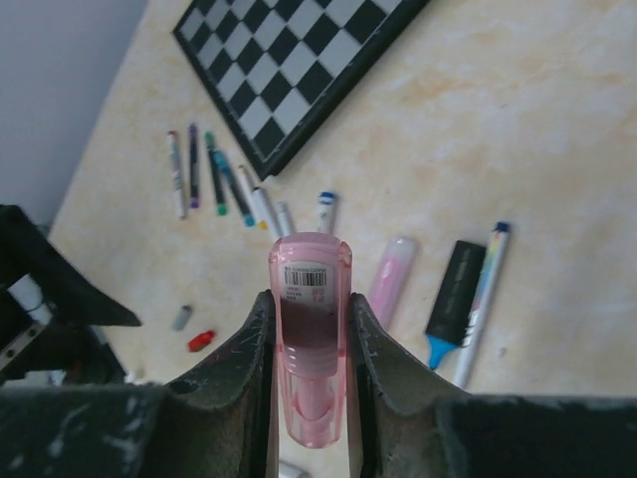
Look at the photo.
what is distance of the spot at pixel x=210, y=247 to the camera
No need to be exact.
Approximately 20 in.

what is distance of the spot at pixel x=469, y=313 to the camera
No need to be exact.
Approximately 12 in.

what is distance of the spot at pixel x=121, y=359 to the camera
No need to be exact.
Approximately 22 in.

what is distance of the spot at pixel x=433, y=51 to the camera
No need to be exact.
Approximately 14 in.

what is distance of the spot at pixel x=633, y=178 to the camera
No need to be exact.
Approximately 10 in.

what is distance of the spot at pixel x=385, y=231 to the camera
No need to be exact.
Approximately 14 in.

